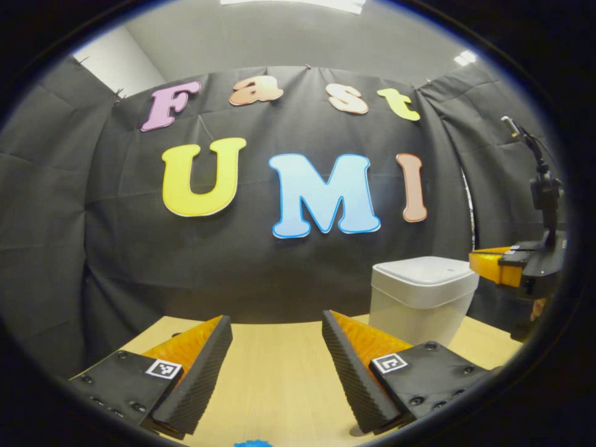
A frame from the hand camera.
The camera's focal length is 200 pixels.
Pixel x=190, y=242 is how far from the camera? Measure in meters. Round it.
Approximately 0.62 m.
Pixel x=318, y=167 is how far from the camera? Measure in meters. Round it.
Approximately 0.71 m.
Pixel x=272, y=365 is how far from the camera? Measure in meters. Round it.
Approximately 0.40 m.
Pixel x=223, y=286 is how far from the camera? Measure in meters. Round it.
Approximately 0.63 m.
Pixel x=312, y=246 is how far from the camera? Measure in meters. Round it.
Approximately 0.68 m.
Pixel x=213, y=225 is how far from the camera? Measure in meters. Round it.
Approximately 0.64 m.
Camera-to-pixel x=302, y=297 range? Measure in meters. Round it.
The camera is 0.68 m from pixel x=302, y=297.
